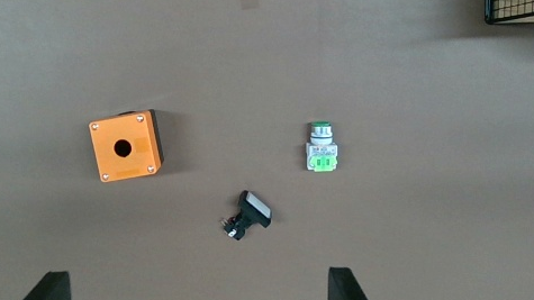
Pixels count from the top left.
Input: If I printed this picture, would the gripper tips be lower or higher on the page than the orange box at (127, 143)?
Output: The gripper tips are lower in the picture.
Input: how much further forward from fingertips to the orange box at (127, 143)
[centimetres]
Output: Looks like 38.4 centimetres.
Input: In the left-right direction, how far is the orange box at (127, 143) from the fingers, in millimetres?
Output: I'd say 118 millimetres to the left.
